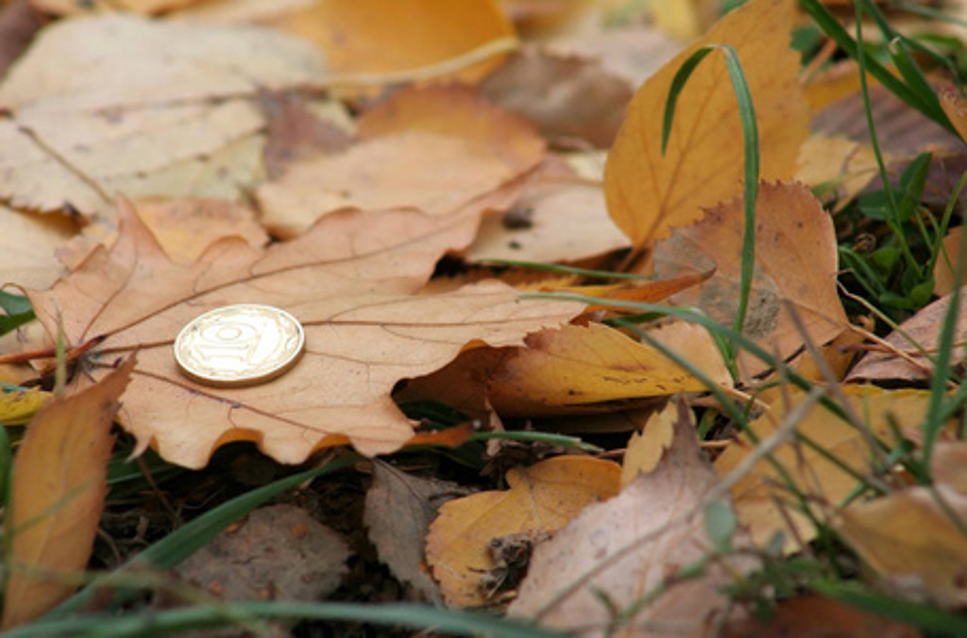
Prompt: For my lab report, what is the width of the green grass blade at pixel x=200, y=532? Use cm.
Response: roughly 0.4 cm

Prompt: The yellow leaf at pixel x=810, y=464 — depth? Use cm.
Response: roughly 20.6 cm

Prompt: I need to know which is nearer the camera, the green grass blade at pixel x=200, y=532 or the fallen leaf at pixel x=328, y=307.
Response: the green grass blade

